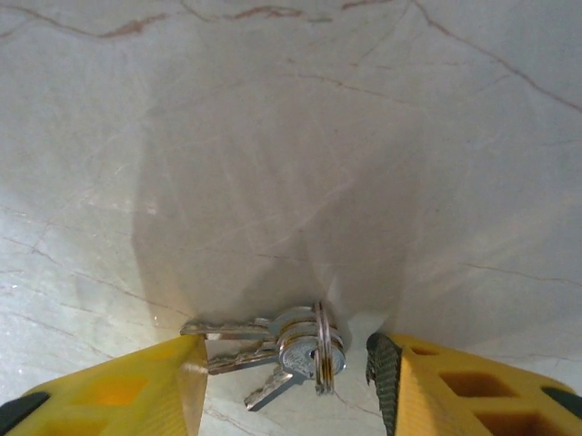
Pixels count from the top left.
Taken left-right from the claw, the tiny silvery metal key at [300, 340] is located 2 mm right.
